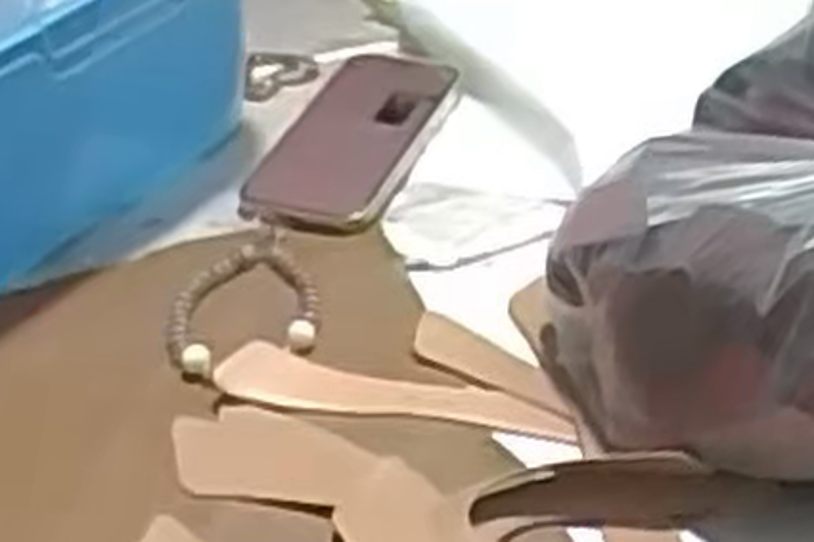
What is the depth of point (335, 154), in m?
0.84
